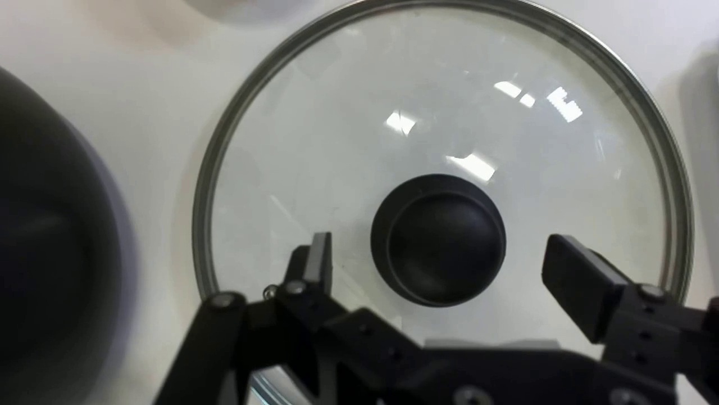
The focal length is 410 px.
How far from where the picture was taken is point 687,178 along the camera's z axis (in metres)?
0.213

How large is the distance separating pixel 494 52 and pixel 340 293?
0.511 feet

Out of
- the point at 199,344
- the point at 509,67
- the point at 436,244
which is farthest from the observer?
the point at 509,67

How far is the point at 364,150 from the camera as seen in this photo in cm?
22.7

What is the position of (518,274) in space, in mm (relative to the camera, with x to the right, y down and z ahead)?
(86, 39, 224)

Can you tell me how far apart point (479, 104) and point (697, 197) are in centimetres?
12.3

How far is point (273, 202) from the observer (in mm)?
231

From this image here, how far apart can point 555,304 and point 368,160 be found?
12.8cm

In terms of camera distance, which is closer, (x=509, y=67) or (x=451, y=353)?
(x=451, y=353)

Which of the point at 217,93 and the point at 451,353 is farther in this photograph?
the point at 217,93

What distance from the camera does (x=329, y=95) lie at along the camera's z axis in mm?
228

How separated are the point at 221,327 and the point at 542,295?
0.183m

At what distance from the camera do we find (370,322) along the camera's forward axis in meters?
0.095

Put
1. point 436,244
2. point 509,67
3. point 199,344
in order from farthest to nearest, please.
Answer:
point 509,67 > point 436,244 > point 199,344

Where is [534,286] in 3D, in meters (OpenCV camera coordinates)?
(0.095, 0.045, 0.223)

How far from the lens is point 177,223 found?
0.235m

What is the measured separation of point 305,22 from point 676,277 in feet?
0.789

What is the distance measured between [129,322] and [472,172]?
0.213 metres

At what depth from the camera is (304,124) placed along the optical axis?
0.751ft

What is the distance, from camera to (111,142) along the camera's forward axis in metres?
0.236

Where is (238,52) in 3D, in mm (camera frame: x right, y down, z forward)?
(-68, -84, 230)

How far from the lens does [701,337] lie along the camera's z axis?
11.1 centimetres
